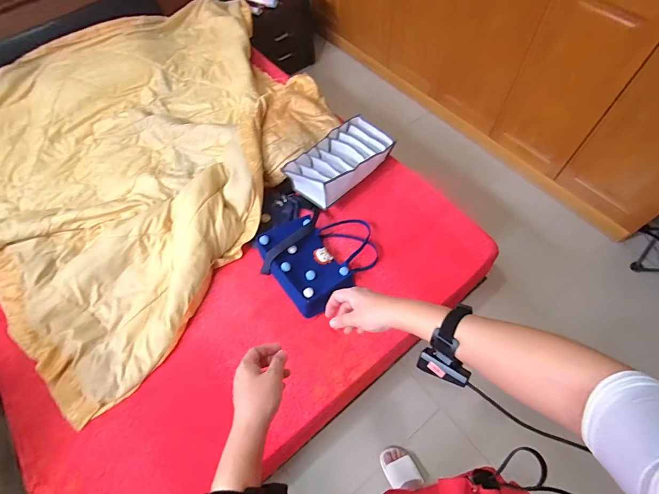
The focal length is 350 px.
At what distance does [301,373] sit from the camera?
1.035 m

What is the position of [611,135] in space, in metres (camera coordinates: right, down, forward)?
(1.194, -0.473, 1.491)

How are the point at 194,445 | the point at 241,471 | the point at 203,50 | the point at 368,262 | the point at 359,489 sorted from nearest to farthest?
the point at 241,471
the point at 194,445
the point at 368,262
the point at 359,489
the point at 203,50

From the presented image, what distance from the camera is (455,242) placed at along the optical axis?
3.970 feet

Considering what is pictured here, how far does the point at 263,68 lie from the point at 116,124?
74.6cm

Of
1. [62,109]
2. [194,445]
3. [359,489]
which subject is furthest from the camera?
[62,109]

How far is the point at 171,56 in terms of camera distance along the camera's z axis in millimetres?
1849

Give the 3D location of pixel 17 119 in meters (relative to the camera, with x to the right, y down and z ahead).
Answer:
(-1.481, -0.607, 1.672)

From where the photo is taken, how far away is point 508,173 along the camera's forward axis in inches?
80.10

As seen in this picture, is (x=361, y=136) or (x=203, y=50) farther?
(x=203, y=50)

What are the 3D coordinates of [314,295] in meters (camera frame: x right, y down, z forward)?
(-0.045, 0.144, 1.038)

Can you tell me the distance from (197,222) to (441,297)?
2.684 ft

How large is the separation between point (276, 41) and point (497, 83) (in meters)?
1.341

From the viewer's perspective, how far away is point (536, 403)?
1.288 ft

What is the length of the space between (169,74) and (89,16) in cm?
80.0

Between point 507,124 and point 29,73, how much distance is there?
242.8cm

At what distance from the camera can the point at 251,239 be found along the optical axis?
124.2 centimetres

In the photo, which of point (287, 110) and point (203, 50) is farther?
point (203, 50)

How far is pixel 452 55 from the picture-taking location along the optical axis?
1.934 meters

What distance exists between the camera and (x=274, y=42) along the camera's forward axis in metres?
2.213

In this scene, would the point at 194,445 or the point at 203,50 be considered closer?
the point at 194,445

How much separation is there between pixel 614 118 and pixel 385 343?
53.28 inches

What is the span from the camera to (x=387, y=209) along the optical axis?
1311 millimetres
